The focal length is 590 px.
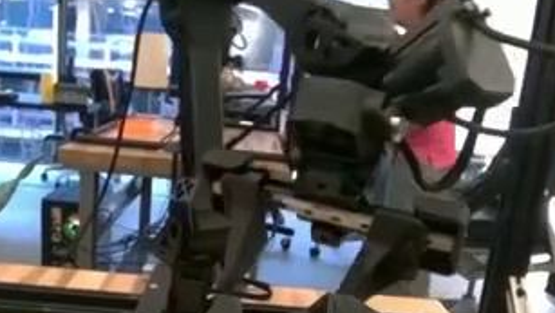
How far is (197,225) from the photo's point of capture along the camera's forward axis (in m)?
0.621

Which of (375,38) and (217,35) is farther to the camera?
(217,35)

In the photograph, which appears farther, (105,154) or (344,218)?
(105,154)

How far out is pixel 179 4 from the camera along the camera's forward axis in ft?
2.037

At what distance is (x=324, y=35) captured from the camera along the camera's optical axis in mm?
475

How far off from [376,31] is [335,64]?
38mm

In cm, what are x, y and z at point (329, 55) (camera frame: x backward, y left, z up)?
(-46.5, -3.9, 7.6)

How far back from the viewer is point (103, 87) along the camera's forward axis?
11.944 feet

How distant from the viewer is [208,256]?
65.9cm

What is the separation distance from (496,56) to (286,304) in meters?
0.466

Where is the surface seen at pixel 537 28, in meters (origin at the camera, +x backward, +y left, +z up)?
(-0.660, -0.274, 0.134)

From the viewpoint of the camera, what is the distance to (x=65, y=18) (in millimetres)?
3814

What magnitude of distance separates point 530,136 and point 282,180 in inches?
13.38

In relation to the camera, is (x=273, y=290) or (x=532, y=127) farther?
(x=273, y=290)

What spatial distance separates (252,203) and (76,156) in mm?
1612

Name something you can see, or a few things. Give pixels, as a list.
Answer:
- person [432, 145]

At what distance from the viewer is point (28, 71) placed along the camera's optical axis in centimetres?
374.4

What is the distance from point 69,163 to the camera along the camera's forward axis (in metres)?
1.878
